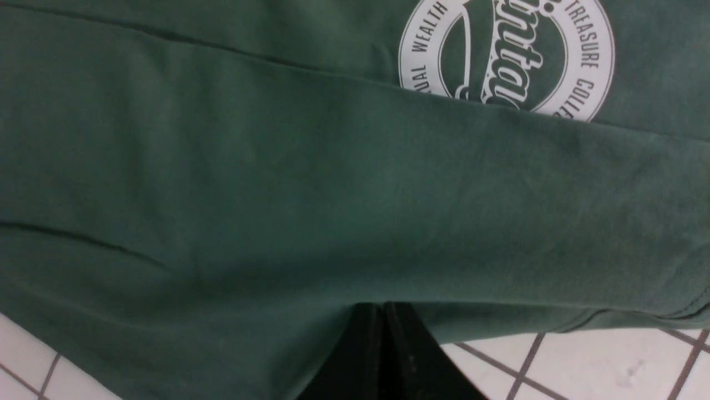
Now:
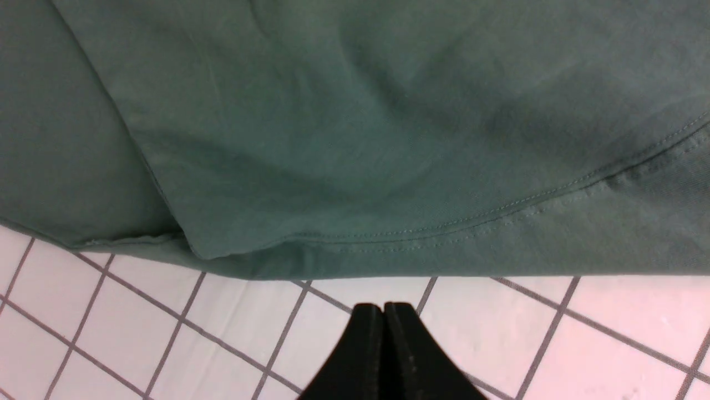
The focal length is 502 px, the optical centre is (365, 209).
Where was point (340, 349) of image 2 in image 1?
on the gripper
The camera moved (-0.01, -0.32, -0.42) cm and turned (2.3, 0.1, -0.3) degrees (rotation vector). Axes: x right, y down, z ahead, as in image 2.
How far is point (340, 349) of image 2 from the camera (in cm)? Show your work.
In image 1: it moves with the camera, so can't triangulate
Depth ≈ 9.2 cm
